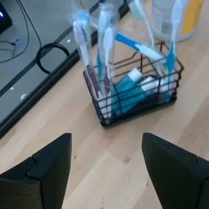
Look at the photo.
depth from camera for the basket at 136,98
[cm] 34.7cm or so.
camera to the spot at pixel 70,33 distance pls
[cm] Approximately 188.1cm.
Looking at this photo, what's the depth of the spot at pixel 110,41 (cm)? 27.3cm from the camera.
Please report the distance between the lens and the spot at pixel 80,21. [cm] That's 24.7cm.
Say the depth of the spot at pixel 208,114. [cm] The depth is 36.0cm.
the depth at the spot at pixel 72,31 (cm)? Estimated at 189.0cm.
